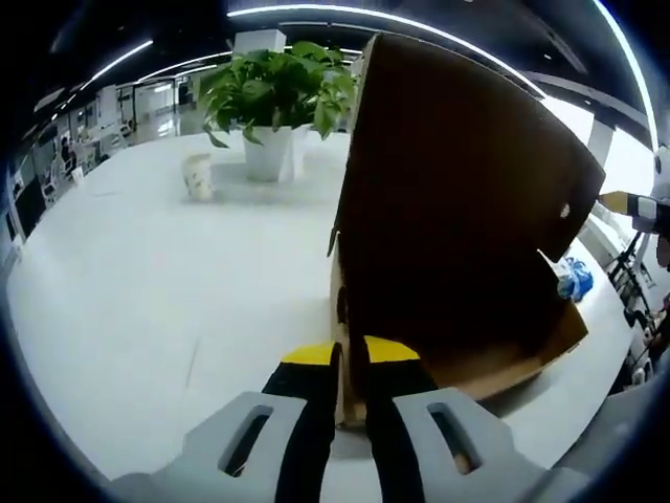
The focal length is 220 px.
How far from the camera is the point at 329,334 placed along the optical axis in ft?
0.706

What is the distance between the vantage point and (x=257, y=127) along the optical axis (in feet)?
1.169

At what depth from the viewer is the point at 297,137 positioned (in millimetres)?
422

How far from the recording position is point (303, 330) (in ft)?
0.705

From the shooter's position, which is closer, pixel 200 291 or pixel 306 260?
pixel 200 291

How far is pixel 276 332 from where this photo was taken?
208mm

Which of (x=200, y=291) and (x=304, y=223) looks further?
(x=304, y=223)

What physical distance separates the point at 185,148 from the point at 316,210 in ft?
2.341

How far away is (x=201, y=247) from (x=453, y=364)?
0.366 metres

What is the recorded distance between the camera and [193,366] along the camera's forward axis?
15.6 cm

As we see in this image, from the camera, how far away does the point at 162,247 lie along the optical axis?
10.43 inches

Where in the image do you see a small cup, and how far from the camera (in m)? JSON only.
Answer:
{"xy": [198, 177], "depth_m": 0.346}

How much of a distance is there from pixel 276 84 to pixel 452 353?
487mm

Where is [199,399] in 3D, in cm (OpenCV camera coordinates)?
(-13.4, 14.5, 13.2)

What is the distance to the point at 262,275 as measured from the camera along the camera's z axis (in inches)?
10.36

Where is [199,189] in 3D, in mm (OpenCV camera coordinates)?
(-287, -106, 361)

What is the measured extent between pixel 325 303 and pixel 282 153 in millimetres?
329

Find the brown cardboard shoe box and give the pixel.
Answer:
(461, 241)

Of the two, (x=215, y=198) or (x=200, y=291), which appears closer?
(x=200, y=291)

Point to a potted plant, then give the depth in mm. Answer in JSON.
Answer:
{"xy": [274, 100], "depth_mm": 324}
